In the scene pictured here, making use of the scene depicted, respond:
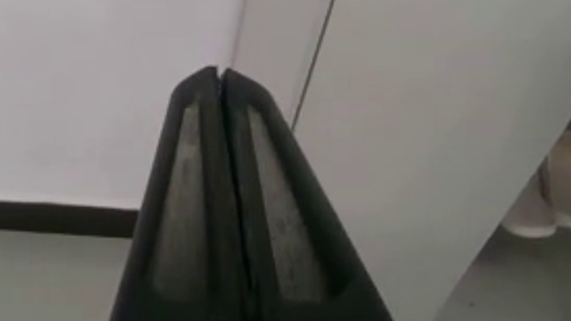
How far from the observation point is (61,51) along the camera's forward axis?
912mm

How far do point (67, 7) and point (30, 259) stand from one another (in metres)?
0.48

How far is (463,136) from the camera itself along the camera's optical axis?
703mm

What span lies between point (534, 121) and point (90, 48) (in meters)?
0.57

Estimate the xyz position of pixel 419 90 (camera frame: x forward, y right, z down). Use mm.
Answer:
(645, 118, -64)

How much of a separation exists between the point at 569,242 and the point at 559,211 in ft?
0.61

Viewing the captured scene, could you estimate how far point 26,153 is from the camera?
1.03m

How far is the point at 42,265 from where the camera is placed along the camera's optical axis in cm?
112.3

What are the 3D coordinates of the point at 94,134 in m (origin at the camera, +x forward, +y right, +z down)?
(1.028, -0.301, -0.039)

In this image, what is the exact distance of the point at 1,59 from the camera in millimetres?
904

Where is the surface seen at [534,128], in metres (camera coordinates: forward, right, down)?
(0.713, 0.238, -0.033)

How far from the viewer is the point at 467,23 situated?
0.60m

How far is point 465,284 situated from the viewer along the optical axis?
113.4 cm

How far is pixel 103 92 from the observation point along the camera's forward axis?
973 mm

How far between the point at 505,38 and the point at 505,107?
87 mm

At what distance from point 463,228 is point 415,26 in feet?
1.04

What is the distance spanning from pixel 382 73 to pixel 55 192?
0.69 metres

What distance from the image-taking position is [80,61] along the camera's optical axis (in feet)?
3.04
